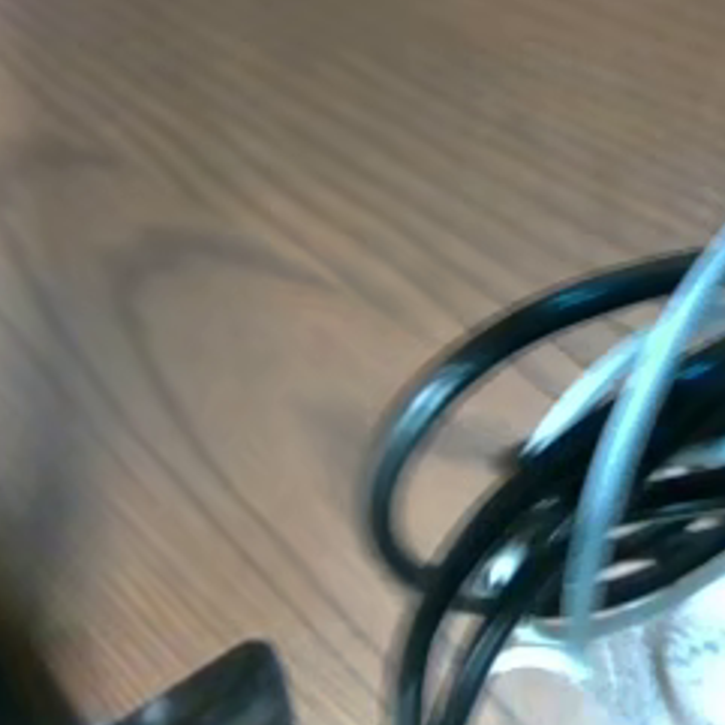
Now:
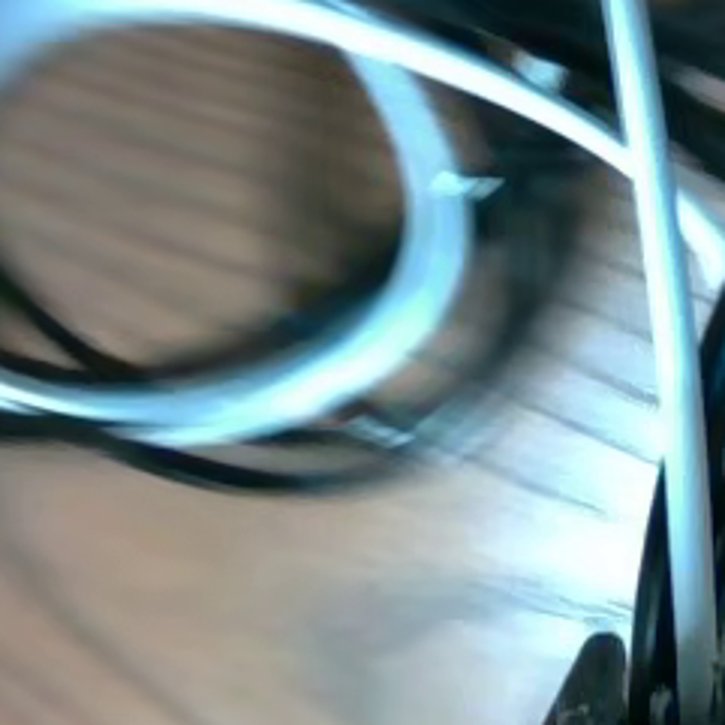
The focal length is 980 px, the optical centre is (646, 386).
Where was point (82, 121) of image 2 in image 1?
[528, 193]
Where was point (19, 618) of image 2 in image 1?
[359, 568]
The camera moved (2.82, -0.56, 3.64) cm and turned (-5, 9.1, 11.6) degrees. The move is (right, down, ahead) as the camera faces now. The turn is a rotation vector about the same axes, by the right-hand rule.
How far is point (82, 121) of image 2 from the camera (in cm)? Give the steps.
In image 1: (528, 193)
Lens distortion: small
Corrected for the turn = (528, 193) rotated by (5, -9.1, -11.6) degrees = (314, 140)
Disparity in x = 314 - 82 = 232 px
Pixels from centre = 314 - 646 = -332 px
Depth = (focal length * move right - pixels from centre * move ahead) / disparity = (980 * 2.82 - (-332) * 3.64) / 232 = (2763.6 - (-1208.48)) / 232 = 3972.08 / 232 = 17.1 cm
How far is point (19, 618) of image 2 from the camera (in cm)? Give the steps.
In image 1: (359, 568)
Lens distortion: too large to triangulate
Estimated depth ≈ 20.4 cm
